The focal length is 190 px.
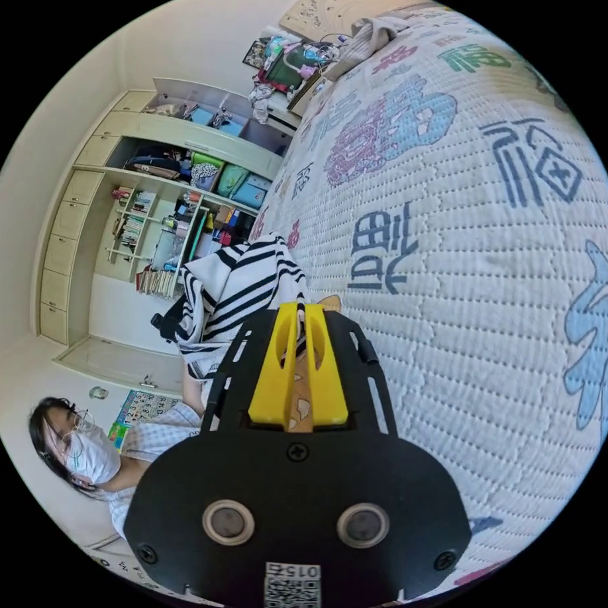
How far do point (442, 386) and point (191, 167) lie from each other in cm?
257.2

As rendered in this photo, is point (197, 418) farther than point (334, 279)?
Yes

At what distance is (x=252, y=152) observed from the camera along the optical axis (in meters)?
1.73

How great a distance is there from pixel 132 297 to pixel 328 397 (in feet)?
9.39

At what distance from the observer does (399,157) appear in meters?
0.12

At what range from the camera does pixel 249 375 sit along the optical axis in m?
0.07

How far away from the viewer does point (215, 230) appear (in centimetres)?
204.3

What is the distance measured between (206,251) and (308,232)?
2169mm

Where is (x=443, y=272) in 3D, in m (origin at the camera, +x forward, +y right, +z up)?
(0.085, 0.077, 0.017)

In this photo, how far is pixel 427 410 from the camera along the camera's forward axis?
7.6 centimetres

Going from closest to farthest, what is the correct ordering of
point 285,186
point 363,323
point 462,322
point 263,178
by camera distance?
1. point 462,322
2. point 363,323
3. point 285,186
4. point 263,178

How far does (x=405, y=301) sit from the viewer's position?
0.10 meters

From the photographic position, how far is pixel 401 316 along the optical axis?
105 mm

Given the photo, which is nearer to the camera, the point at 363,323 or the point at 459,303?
the point at 459,303

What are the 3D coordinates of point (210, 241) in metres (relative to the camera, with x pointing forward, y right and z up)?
(2.013, -1.125, 0.760)

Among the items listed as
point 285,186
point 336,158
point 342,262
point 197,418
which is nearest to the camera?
point 342,262

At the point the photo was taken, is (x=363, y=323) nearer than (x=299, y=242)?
Yes

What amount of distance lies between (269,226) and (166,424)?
0.60 meters

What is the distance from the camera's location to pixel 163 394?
1.41 meters

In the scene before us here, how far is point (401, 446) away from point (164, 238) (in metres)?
2.61

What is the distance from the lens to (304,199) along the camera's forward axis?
0.25 metres

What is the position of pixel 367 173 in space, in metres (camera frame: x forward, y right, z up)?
(0.148, 0.062, 0.124)

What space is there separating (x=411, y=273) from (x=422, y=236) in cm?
2.5
